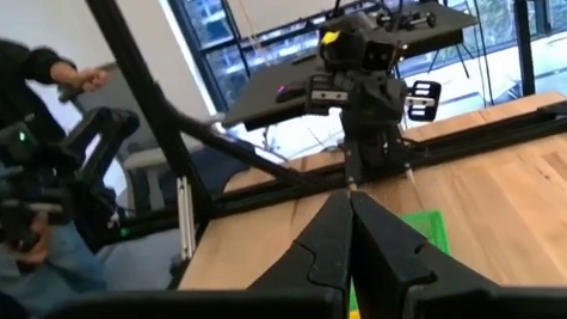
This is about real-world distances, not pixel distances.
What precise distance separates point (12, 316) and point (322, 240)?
2677 millimetres

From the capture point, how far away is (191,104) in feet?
12.294

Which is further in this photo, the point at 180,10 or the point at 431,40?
the point at 180,10

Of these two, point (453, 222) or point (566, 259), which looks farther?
point (453, 222)

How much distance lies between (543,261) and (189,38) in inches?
144.73

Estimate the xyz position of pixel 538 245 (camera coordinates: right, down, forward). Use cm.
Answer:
(32.1, 10.8, 46.2)

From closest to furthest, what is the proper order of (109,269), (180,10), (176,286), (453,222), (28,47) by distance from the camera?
(453,222)
(176,286)
(28,47)
(109,269)
(180,10)

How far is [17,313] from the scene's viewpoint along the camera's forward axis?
2198 mm

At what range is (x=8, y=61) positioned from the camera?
1.661 metres

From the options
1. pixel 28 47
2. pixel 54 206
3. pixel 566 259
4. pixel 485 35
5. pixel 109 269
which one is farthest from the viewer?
pixel 485 35

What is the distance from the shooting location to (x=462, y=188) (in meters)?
0.613

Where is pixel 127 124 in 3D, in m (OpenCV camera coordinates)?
(-0.383, -0.087, 0.986)

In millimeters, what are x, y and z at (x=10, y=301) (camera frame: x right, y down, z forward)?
(-1363, 709, 2082)

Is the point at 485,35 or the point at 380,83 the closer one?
the point at 380,83

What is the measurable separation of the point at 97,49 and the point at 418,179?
3.025 m

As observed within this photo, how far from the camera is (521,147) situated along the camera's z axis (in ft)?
2.124

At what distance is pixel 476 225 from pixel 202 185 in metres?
0.503

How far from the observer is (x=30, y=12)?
2479 mm

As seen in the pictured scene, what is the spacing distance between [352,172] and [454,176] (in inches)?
7.14

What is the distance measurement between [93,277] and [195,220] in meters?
1.485

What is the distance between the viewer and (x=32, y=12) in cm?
249.9

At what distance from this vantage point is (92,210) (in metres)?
0.856

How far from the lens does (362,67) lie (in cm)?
51.8
